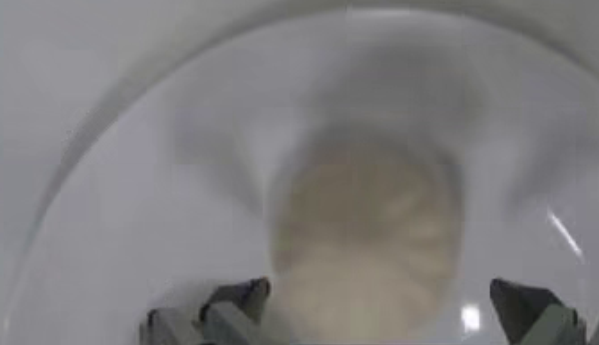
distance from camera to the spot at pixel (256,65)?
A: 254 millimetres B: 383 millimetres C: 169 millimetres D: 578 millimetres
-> A
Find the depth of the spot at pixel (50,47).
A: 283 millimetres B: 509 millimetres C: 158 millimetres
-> A
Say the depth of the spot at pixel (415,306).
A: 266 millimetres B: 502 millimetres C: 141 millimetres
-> A
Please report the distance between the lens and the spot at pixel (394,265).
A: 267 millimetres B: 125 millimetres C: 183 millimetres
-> A
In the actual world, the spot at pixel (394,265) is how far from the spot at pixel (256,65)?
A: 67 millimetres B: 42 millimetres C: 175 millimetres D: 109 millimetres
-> D
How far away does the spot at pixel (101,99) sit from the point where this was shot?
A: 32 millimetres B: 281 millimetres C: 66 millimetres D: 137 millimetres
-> B
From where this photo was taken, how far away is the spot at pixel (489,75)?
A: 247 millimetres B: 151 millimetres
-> A
